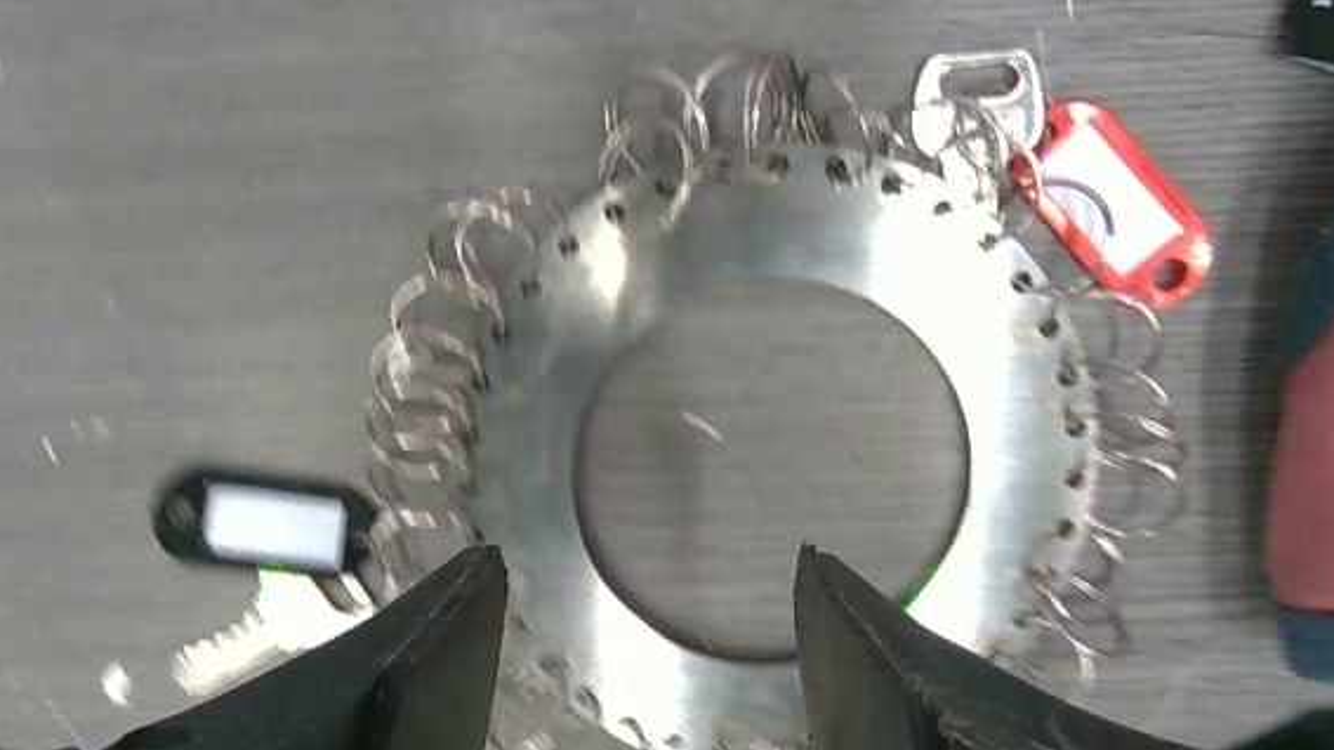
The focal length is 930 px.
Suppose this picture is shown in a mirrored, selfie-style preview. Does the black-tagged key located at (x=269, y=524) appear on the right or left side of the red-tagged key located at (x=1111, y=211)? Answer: Right.
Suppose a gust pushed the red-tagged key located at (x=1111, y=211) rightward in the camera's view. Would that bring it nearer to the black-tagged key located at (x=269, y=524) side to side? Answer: No.
